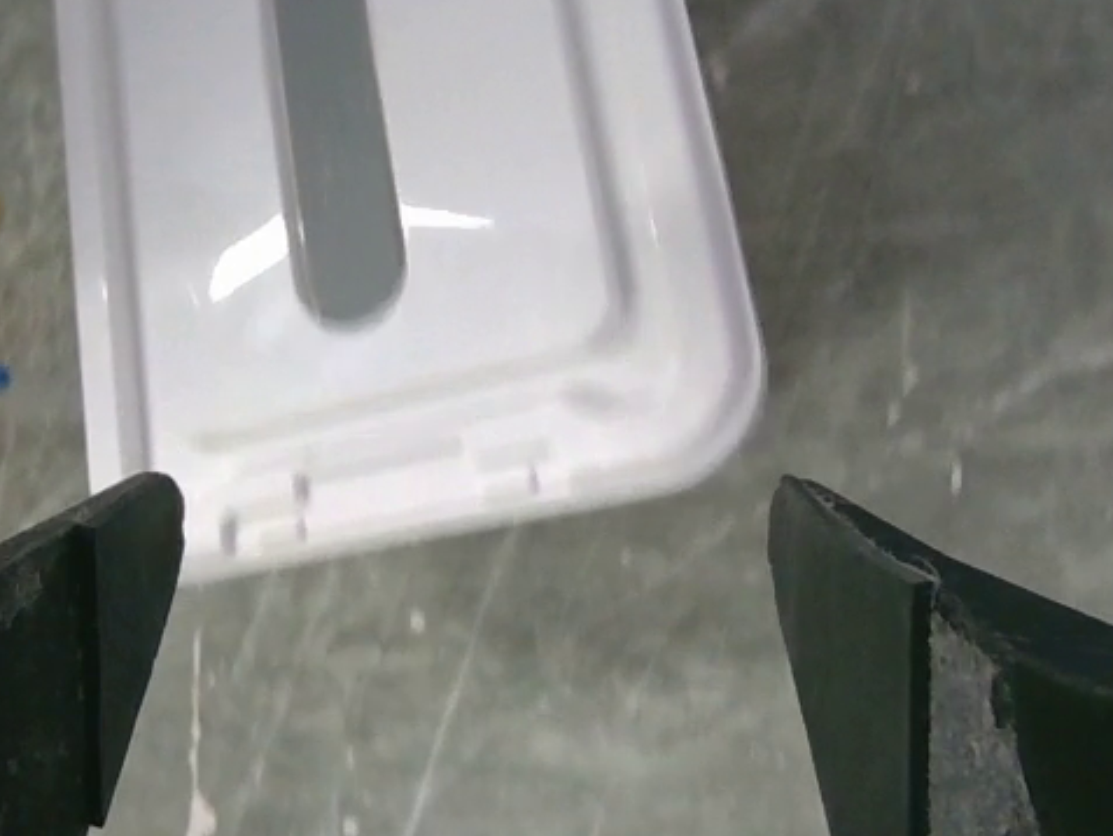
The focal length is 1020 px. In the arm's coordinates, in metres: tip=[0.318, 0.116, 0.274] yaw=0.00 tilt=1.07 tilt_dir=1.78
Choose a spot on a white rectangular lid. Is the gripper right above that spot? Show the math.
White rectangular lid: at (416, 318)
Where the gripper would land: (752, 527)
Gap right in the image: about -0.068 m
Gap up in the image: about 0.056 m
Image right, in the arm's axes = (cos(yaw), sin(yaw)) = (cos(0.00), sin(0.00)) = (1.000, 0.000)
Image up, in the arm's axes = (-sin(yaw), cos(yaw)) = (0.000, 1.000)
Move = gap right * image right + gap up * image up = -0.068 * (1.000, 0.000) + 0.056 * (0.000, 1.000) = (-0.068, 0.056) m
New position = tip + move = (0.318, 0.116) + (-0.068, 0.056) = (0.250, 0.172) m
Length of the move = sqrt((-0.068)^2 + 0.056^2) = 0.088 m
Lined up (within 0.02 m)? 0.088 >= 0.02, so no
